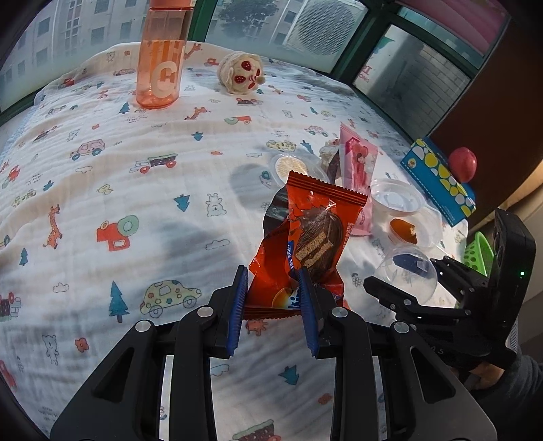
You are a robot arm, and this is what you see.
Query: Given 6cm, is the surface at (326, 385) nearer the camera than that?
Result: nope
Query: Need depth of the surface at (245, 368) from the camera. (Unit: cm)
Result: I'd say 13cm.
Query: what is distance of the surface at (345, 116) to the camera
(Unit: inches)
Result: Roughly 19in.
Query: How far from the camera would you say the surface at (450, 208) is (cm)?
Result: About 37cm from the camera.
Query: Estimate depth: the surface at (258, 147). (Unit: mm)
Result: Roughly 270mm.
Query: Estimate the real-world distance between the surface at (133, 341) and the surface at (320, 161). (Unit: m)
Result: It comes to 0.26m.
